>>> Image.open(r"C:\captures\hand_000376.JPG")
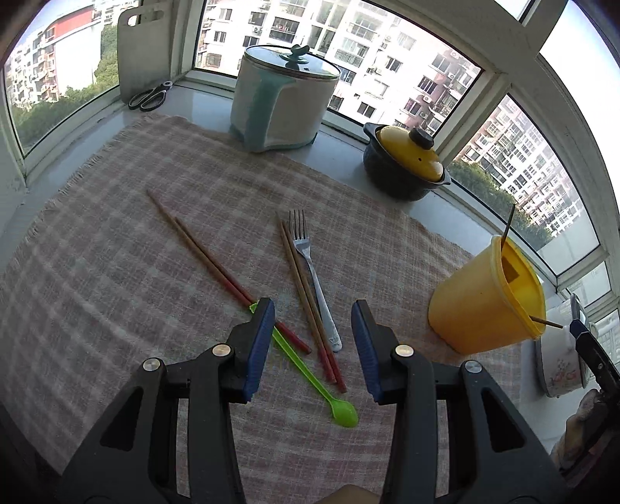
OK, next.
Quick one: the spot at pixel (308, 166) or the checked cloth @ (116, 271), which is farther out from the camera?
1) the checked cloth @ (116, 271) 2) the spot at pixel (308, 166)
2
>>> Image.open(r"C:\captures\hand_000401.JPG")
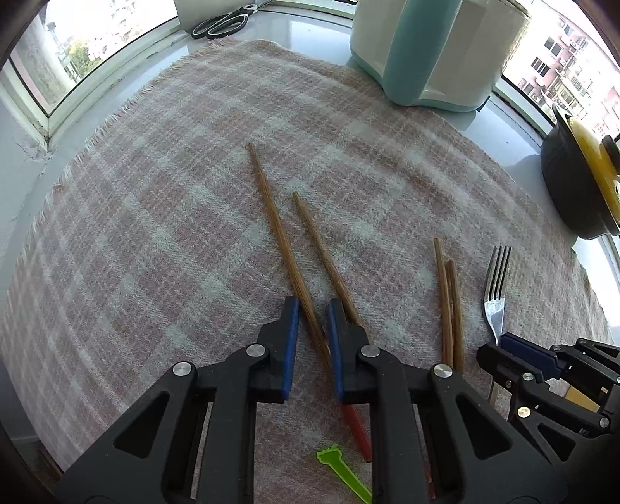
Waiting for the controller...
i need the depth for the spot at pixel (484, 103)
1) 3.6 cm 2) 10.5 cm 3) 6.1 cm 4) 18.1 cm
4
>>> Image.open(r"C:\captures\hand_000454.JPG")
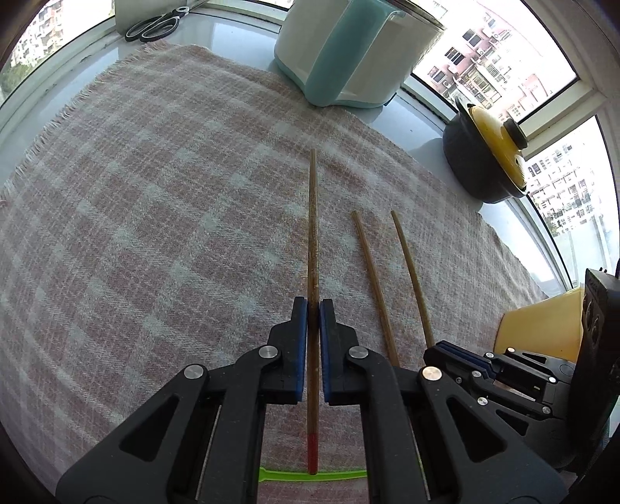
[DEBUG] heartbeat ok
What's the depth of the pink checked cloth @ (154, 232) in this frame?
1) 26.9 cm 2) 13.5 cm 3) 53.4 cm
2
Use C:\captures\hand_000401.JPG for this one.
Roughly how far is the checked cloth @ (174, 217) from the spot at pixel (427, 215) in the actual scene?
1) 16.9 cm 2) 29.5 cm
1
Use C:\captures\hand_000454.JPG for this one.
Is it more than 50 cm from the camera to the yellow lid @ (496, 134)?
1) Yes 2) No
2
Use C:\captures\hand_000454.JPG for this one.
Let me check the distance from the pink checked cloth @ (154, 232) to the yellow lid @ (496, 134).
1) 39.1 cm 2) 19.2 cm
1
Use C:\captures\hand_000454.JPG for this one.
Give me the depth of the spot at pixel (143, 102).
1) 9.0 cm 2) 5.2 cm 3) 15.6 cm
3
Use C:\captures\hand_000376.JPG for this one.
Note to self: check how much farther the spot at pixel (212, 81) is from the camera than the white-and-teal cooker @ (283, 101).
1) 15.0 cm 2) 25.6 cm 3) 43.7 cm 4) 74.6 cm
1
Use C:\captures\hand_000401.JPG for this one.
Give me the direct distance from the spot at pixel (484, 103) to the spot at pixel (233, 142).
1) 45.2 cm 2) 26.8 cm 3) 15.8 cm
2
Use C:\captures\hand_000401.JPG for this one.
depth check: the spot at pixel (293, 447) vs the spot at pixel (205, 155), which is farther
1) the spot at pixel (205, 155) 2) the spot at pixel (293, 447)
1
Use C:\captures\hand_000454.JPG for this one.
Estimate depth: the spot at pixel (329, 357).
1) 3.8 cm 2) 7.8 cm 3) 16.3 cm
2
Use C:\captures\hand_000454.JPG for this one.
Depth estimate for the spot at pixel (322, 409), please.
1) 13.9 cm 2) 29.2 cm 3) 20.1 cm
1
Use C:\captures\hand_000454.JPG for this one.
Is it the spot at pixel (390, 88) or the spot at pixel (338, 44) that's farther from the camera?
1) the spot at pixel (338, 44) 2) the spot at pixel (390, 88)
2
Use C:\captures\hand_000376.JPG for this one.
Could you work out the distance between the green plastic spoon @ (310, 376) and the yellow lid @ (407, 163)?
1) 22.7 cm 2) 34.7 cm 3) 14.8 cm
2
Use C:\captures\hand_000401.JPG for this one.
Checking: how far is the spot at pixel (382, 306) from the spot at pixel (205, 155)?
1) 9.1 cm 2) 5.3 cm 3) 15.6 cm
3
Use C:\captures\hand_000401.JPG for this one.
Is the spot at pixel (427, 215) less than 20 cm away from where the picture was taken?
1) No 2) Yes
2
